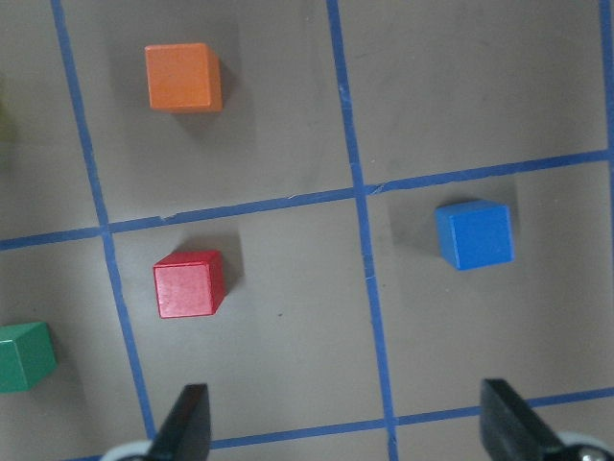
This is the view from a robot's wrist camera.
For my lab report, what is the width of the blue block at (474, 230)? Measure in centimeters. 6.1 centimeters
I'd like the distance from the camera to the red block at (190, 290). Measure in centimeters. 38.1 centimeters
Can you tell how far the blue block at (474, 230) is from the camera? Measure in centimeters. 37.3 centimeters
